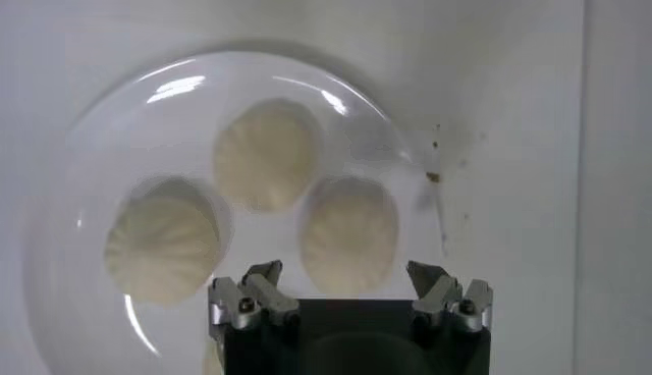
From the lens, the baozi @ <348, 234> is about 10.9 inches away.
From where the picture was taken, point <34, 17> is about 10.0 inches away.
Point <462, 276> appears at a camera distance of 11.6 inches.
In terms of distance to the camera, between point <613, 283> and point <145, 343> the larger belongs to point <613, 283>.
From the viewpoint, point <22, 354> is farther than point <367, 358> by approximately 4.9 inches.
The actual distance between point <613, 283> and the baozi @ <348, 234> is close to 10.1 inches.
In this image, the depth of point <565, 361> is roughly 12.1 inches.
